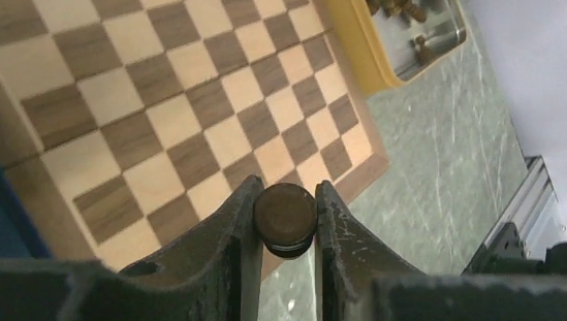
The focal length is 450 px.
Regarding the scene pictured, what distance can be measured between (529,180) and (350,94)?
1.502 feet

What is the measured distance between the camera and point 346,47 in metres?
0.41

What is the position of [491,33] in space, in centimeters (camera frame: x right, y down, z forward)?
(34.7, -21.2, 71.2)

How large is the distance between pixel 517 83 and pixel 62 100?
70.3 centimetres

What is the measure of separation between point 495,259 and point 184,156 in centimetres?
46.0

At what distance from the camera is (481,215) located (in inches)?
23.23

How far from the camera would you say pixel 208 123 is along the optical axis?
0.31 m

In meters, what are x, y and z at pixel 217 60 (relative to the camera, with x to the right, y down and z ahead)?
(-0.047, -0.072, 0.321)

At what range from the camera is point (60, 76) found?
254mm

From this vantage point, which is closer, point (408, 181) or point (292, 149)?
point (292, 149)

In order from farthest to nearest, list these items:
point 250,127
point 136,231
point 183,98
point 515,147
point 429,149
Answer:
point 515,147
point 429,149
point 250,127
point 183,98
point 136,231

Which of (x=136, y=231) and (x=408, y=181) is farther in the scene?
(x=408, y=181)

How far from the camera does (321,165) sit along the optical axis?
0.38 m

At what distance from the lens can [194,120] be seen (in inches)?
11.98

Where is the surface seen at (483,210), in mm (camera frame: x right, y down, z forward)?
(273, 68, 597)

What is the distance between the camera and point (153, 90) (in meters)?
0.29

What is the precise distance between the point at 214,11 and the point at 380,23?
0.24 metres

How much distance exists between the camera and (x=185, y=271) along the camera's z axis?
0.243 ft

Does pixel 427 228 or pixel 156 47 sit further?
pixel 427 228

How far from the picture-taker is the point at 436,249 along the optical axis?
514mm

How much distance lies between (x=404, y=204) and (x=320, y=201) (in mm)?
388

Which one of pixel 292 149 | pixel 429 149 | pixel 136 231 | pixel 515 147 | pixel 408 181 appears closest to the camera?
pixel 136 231

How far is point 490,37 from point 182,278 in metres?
0.77
